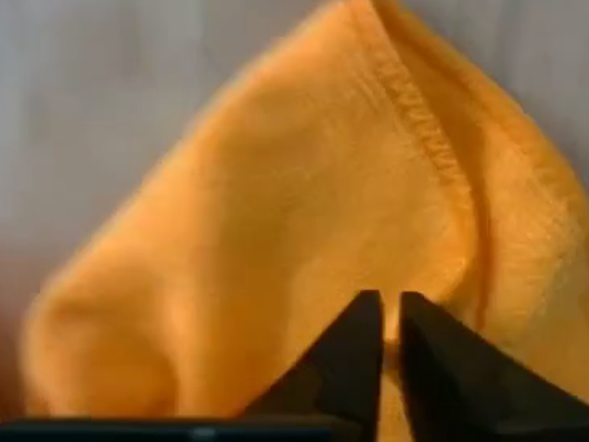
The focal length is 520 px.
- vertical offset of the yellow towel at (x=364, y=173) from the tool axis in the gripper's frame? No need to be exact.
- Estimate: 1 in up.
